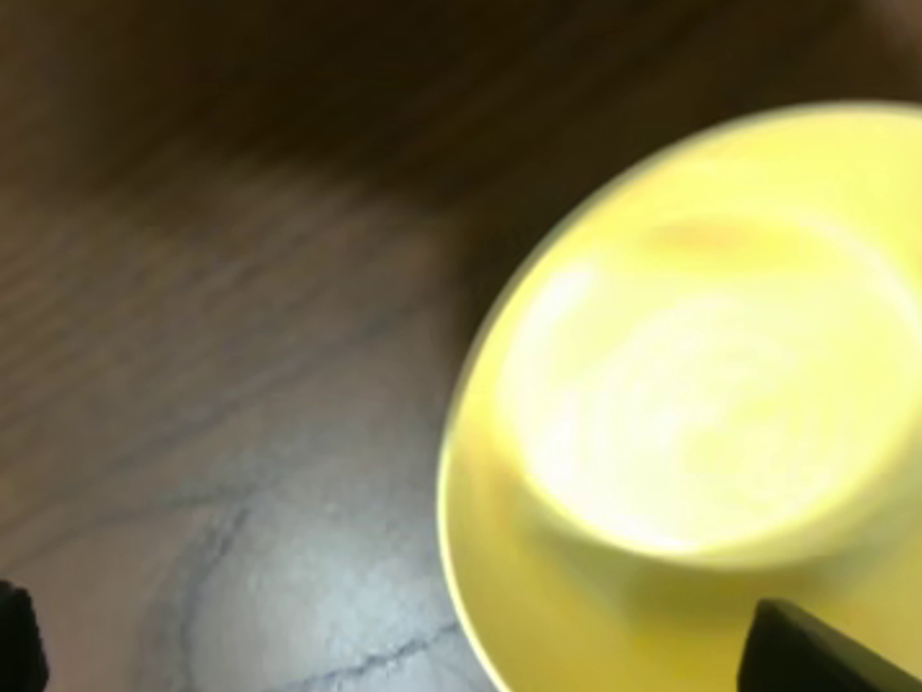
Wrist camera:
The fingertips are 0.083 m off the tabletop.
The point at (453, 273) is 0.000 m above the tabletop.
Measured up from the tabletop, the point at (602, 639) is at 0.018 m.
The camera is 0.169 m above the tabletop.
